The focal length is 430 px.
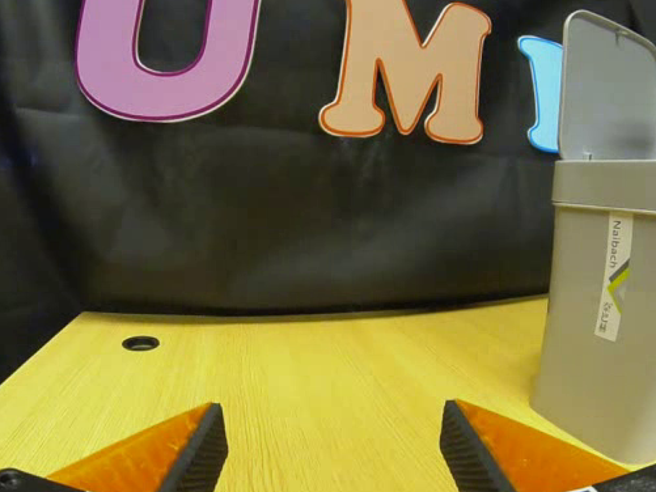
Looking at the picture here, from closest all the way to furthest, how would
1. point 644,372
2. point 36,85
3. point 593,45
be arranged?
point 644,372
point 593,45
point 36,85

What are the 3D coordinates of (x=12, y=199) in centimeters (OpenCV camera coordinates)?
(-45.6, -7.3, 47.4)

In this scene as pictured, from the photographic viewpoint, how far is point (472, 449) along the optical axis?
0.11m

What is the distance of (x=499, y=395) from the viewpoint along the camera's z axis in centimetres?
39.9

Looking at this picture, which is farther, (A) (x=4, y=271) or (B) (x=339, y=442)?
(A) (x=4, y=271)

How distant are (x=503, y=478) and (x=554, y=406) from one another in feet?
1.01

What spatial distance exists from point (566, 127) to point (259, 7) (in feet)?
1.48

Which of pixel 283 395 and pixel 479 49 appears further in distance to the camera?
pixel 479 49

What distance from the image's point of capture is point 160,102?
49.9 centimetres

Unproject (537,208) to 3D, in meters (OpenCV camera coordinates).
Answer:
(0.398, -0.079, 0.721)

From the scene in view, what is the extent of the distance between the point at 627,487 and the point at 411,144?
0.62 m

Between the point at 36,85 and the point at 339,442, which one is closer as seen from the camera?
the point at 339,442

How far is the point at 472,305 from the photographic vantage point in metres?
0.73

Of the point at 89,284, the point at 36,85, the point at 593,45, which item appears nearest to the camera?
the point at 593,45

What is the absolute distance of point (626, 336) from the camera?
9.90 inches

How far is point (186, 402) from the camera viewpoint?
1.257 feet

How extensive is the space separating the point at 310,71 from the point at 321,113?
0.239 ft

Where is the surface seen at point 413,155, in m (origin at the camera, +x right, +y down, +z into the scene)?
(0.133, -0.161, 0.630)

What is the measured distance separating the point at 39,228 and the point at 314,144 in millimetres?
432

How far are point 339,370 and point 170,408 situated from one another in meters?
0.20

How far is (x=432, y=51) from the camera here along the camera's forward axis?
0.61 metres

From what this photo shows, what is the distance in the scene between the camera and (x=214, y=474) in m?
0.12

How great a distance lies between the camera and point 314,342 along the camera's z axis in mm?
565
